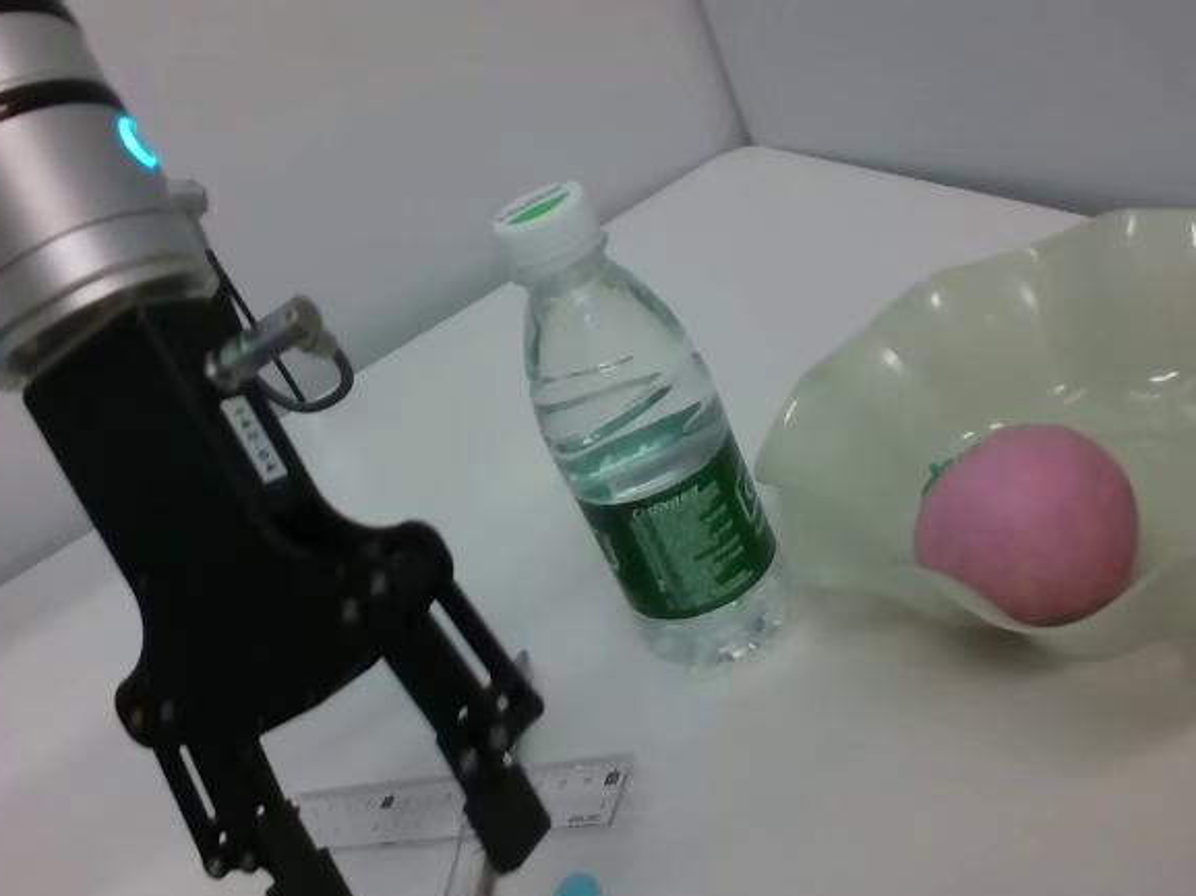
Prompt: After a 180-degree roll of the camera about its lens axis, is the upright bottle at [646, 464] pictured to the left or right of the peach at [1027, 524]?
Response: right

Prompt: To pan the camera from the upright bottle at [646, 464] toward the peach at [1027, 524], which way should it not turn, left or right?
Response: left

